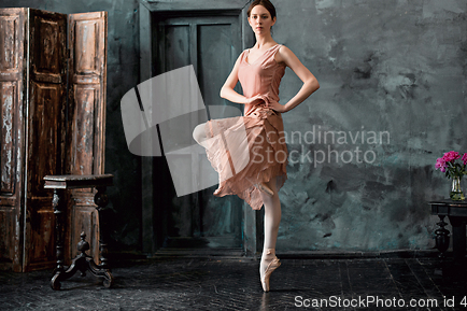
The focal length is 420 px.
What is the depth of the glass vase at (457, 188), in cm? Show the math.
Edges: (454, 176), (459, 200)
True span: about 24.3 cm
Apparent span = sqrt((459 - 454)^2 + (200 - 176)^2) = 25 px
Depth = focal length * true span / apparent span = 420 * 24.3 / 25 = 408.2 cm
